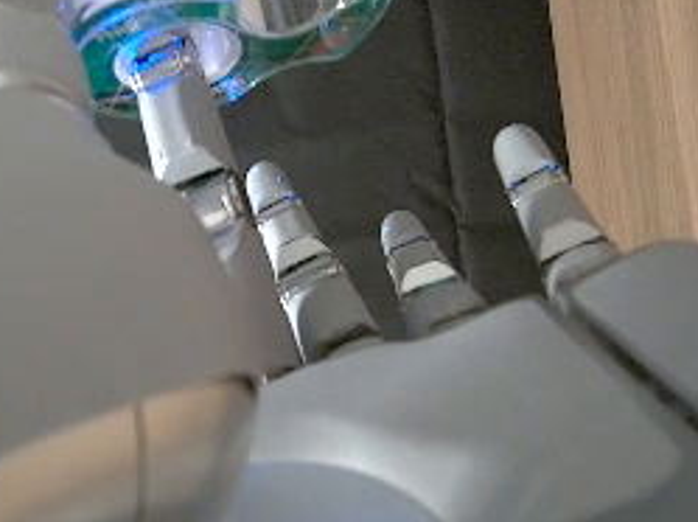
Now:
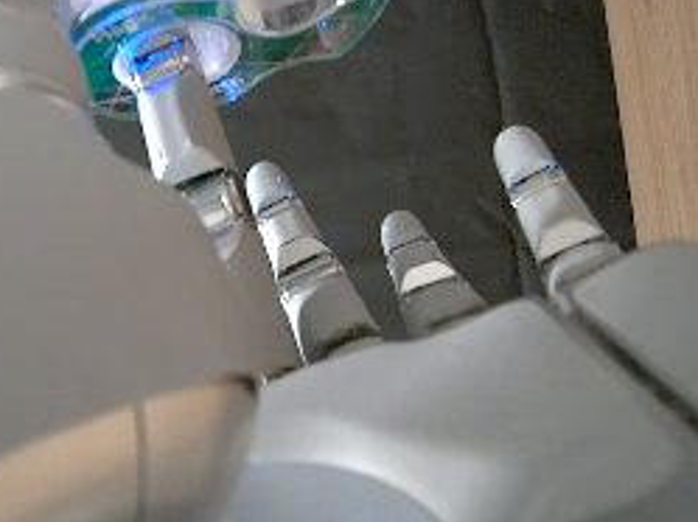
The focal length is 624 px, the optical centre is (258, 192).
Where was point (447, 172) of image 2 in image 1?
[381, 147]
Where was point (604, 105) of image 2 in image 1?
[544, 75]
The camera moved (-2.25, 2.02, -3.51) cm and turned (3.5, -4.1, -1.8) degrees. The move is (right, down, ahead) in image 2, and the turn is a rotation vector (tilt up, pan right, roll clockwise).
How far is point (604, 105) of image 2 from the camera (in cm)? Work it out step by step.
Match in image 1: (544, 75)
Lens distortion: small, but non-square pixels can throw off triangulation
Depth by eye ≈ 55.1 cm
